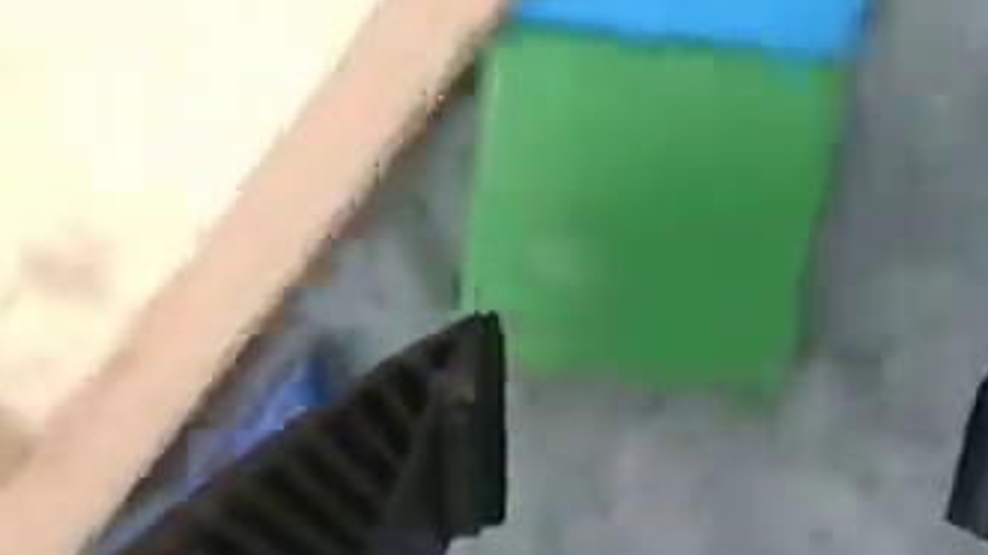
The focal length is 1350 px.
width (the green square at <652, 180>) (millimetres): 35
